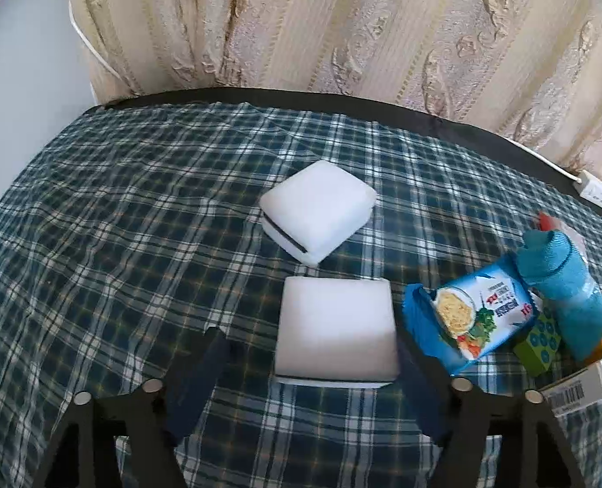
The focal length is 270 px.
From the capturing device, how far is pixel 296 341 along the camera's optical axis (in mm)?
99

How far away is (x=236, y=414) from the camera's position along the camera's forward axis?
0.334 ft

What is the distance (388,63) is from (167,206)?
30.6 centimetres

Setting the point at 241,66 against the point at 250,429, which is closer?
the point at 250,429

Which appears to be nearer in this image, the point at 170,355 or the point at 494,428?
the point at 494,428

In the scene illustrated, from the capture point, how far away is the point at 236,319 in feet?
0.434

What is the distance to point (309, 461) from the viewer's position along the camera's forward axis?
8.9 centimetres

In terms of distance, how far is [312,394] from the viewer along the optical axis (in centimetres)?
11.0

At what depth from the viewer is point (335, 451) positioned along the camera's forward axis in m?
0.093

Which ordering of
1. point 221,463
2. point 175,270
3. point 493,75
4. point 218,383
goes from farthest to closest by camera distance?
point 493,75 → point 175,270 → point 218,383 → point 221,463

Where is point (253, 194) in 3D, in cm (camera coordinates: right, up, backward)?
(-3.4, 3.6, -19.3)

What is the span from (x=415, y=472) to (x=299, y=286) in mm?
108

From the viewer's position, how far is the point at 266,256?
15.9 cm

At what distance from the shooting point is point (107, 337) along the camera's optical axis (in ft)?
0.382

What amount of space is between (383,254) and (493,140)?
1.037ft

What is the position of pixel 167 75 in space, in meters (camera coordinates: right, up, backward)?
(-0.193, 0.246, -0.299)

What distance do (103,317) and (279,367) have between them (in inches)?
4.40

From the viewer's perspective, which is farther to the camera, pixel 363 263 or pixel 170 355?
pixel 363 263

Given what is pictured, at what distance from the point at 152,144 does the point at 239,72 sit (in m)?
0.168

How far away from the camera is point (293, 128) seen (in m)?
0.261

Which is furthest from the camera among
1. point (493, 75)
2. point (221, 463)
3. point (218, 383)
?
point (493, 75)

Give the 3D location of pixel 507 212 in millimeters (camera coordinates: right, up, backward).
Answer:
(202, 34, -208)

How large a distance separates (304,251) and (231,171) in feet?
0.356
